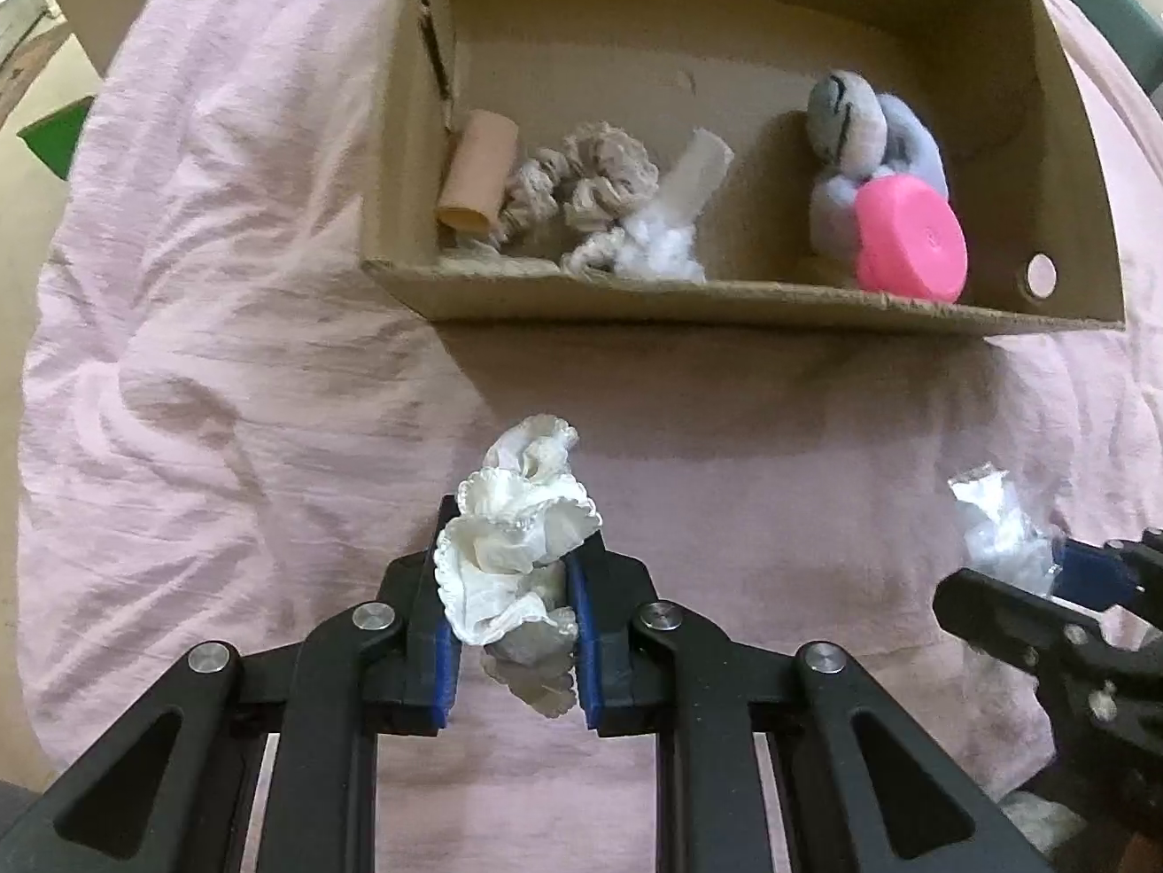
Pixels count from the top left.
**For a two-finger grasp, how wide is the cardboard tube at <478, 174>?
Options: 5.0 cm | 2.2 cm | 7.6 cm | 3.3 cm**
2.2 cm

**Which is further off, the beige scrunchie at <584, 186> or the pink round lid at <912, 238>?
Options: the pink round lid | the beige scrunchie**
the beige scrunchie

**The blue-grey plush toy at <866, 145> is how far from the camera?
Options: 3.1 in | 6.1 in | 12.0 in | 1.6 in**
6.1 in

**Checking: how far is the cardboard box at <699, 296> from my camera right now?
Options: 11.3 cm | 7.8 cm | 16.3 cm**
11.3 cm

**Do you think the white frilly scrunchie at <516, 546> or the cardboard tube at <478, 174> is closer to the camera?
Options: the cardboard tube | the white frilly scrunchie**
the white frilly scrunchie

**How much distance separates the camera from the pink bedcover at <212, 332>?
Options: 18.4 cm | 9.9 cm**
18.4 cm

